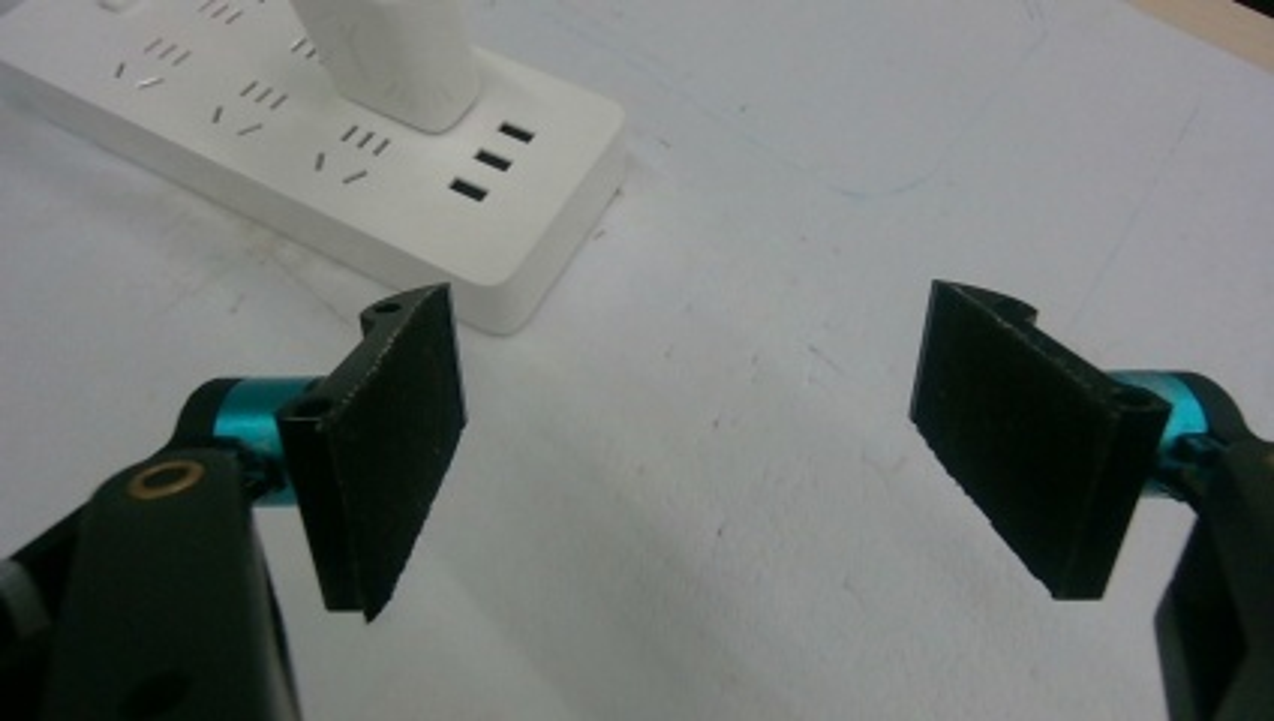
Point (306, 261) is 0 mm above the table.
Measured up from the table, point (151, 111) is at 29 mm.
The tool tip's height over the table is 86 mm.
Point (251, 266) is 0 mm above the table.
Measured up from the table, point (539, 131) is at 30 mm.
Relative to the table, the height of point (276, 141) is 29 mm.
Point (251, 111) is 29 mm above the table.
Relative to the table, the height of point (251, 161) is 29 mm.
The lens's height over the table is 188 mm.
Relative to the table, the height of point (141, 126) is 28 mm.
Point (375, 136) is 30 mm above the table.
